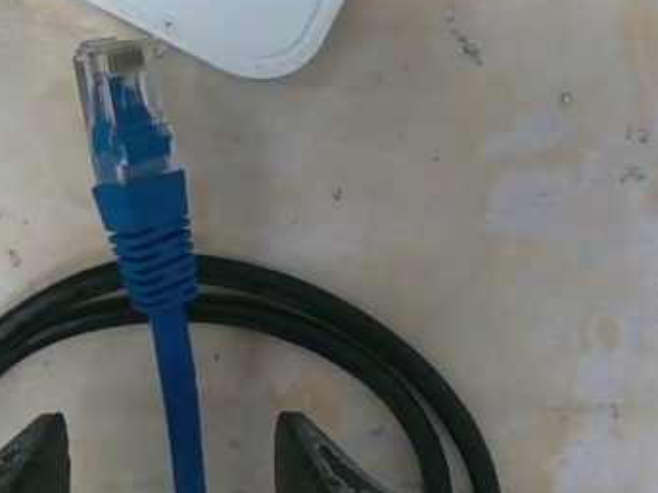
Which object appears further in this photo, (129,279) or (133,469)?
(133,469)

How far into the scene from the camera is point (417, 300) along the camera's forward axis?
162 millimetres

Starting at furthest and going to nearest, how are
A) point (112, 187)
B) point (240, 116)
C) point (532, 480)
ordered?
point (532, 480) → point (240, 116) → point (112, 187)

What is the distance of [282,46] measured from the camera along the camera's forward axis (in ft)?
0.414

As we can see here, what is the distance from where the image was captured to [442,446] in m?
0.166

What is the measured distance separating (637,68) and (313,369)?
7.9 centimetres

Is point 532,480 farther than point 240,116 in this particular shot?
Yes

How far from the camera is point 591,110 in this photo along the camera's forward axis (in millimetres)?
160

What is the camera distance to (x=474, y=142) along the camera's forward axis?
0.516 feet

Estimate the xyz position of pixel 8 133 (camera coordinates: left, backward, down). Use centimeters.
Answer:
(5.7, -14.4, -2.0)

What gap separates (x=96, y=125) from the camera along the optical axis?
5.10 inches

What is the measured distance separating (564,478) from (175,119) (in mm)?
106

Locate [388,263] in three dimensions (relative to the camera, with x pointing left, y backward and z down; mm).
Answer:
(-10, -159, 3)

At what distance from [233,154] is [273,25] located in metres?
0.031

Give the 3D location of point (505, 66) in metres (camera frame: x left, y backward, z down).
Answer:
(-0.030, -0.156, -0.031)

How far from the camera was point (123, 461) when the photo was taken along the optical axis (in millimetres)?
159

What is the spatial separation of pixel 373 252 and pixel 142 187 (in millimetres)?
48

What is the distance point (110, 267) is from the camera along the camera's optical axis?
148 millimetres

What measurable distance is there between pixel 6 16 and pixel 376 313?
3.37 inches

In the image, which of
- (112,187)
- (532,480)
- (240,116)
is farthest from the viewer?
(532,480)

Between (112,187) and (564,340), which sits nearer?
(112,187)

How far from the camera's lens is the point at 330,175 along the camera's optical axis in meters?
0.154

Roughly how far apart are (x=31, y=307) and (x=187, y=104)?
4.6 cm
